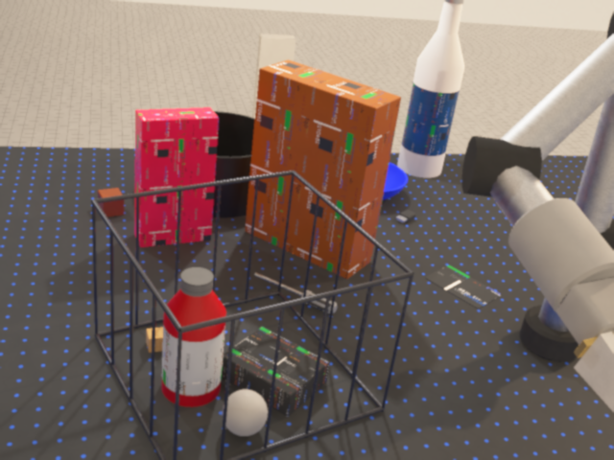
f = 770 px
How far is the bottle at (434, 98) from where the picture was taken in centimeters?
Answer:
Roughly 122.6 cm from the viewpoint.
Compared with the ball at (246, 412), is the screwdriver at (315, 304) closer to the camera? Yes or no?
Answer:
no
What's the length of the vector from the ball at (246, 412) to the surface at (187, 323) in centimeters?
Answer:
Straight line: 9.8 cm.
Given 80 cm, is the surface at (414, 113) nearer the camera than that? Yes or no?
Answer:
no
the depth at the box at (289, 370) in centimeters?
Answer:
It's 77.8 cm away.
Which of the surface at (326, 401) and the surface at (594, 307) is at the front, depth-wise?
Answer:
Pretty sure it's the surface at (594, 307).
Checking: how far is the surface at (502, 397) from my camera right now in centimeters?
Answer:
Maybe 82.5 cm.
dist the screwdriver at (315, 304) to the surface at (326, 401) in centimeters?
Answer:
I'd say 15.8 cm.
